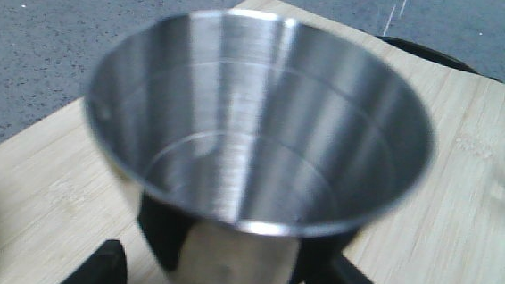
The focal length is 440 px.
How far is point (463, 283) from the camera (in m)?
0.18
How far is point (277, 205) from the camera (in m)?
0.10
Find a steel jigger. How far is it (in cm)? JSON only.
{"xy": [266, 137], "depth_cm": 9.1}
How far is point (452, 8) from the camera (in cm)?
43.5
